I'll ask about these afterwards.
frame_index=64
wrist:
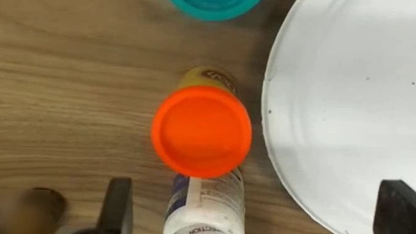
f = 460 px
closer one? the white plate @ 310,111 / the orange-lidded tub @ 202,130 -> orange-lidded tub
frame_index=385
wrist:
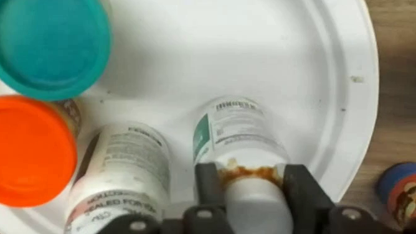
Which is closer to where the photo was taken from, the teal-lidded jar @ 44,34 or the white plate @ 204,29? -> teal-lidded jar
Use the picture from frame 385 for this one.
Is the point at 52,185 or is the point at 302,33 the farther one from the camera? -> point at 302,33
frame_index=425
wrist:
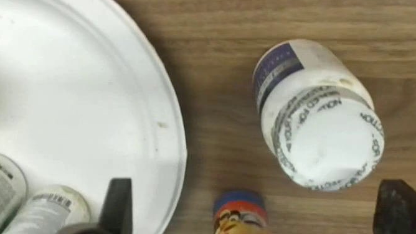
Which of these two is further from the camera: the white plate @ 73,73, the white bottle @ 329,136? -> white plate
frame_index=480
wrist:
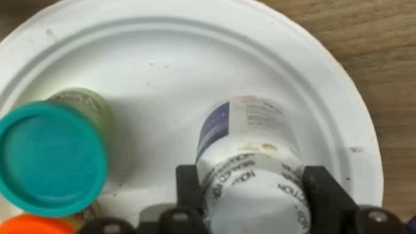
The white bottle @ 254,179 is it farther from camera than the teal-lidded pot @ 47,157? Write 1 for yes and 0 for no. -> 0
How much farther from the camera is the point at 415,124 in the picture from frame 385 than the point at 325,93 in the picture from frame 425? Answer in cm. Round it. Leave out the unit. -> 8
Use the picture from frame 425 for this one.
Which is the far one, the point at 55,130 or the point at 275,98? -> point at 55,130
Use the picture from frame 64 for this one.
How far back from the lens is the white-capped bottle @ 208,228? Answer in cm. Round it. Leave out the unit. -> 23
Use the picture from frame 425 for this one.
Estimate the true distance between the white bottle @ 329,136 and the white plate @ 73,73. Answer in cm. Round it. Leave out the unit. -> 15
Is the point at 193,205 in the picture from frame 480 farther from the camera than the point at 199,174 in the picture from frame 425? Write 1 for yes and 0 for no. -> 0
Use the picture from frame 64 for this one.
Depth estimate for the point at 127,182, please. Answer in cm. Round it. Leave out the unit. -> 15
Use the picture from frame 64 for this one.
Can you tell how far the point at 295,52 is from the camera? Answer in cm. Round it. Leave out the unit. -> 25
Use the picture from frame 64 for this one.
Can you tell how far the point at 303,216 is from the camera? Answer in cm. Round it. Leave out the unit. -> 32
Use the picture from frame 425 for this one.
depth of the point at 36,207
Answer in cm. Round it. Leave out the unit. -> 25
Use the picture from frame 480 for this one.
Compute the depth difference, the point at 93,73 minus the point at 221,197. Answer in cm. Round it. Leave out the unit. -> 7
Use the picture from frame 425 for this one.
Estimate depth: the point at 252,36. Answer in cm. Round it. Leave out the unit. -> 25
